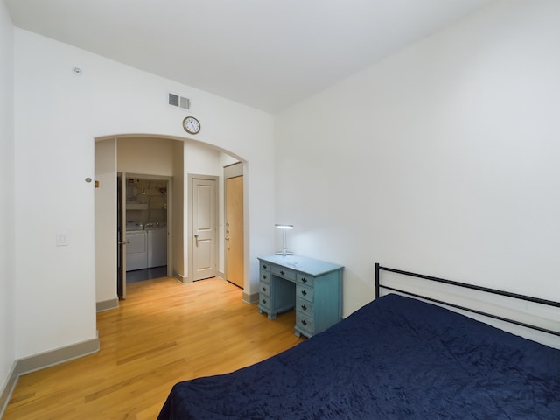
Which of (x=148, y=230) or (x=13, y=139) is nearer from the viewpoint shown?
(x=13, y=139)

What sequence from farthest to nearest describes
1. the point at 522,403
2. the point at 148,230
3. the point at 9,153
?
the point at 148,230, the point at 9,153, the point at 522,403

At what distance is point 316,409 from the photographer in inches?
42.9

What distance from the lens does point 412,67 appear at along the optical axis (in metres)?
2.22

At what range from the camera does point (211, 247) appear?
499 cm

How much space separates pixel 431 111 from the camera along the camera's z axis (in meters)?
2.09

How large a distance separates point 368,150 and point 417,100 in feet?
2.02

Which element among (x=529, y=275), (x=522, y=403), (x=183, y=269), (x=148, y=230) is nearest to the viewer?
(x=522, y=403)

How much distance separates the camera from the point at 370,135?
8.38 ft

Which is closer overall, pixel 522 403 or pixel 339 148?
pixel 522 403

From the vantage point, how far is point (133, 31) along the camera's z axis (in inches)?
82.4

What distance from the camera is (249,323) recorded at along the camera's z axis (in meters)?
3.06

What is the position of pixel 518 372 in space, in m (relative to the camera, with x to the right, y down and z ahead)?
(1.33, 0.91, 1.31)

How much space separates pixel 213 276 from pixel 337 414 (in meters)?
4.35

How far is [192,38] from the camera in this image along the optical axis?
2.17 metres

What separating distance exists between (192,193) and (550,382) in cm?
485

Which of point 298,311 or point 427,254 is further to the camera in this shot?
point 298,311

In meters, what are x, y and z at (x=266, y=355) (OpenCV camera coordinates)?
(-0.14, 1.49, 2.40)

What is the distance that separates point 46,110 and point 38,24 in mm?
703

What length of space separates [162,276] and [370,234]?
15.4 feet

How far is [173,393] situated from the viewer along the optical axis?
118cm

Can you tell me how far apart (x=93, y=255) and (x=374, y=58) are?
3.55 m

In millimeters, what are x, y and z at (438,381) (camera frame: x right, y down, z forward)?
(872, 944, 1284)
